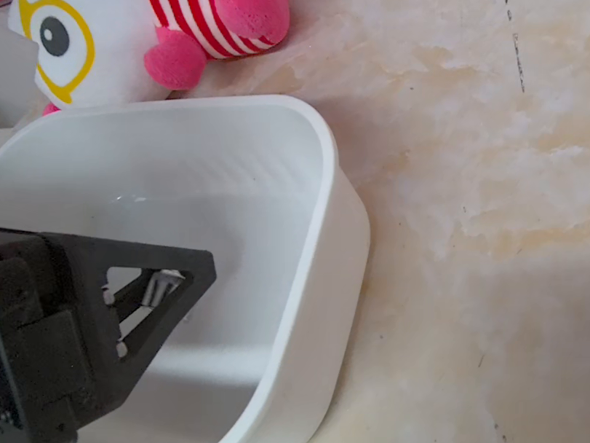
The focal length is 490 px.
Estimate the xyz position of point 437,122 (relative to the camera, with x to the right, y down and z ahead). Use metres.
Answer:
(0.084, -0.054, 0.278)

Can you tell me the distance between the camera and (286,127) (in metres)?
0.258

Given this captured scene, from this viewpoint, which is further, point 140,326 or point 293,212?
point 293,212

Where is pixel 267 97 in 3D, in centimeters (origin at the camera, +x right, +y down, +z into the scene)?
(-1.0, -5.5, 25.6)

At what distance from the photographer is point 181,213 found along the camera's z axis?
0.349 metres

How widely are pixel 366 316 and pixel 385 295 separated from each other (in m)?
0.014

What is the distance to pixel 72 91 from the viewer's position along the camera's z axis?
0.385m

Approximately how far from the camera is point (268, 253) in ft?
0.969

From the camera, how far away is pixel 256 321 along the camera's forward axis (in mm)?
279

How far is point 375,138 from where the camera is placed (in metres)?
0.298

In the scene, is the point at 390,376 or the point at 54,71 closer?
the point at 390,376

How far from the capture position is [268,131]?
269mm

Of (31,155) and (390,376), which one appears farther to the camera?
(31,155)

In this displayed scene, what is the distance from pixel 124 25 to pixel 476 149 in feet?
0.795

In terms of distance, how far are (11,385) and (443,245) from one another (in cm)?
17.6

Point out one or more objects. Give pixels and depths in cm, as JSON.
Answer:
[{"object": "storage box", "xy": [325, 172], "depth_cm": 21.2}]

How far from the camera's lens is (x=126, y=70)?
377 mm

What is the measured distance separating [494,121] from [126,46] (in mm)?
246
